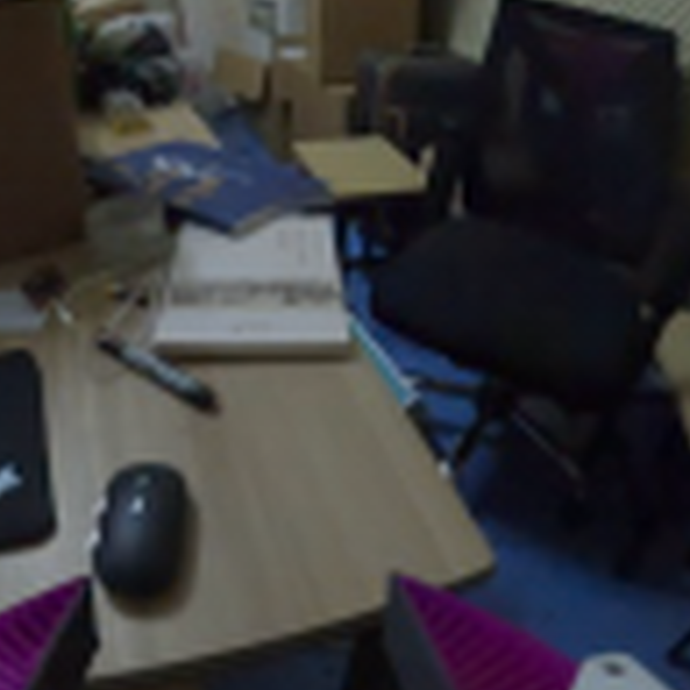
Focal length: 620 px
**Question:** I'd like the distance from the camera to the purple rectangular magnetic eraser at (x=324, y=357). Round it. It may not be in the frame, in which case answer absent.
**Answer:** absent

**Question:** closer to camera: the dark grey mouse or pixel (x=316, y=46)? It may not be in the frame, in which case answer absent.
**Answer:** the dark grey mouse

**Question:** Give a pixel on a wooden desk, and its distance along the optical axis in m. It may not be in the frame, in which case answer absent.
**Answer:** (x=288, y=465), 0.44 metres

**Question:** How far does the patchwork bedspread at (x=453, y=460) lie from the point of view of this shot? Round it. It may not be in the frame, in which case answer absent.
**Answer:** absent

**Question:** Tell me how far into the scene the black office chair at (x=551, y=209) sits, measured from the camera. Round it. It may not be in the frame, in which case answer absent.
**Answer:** 1.31 metres

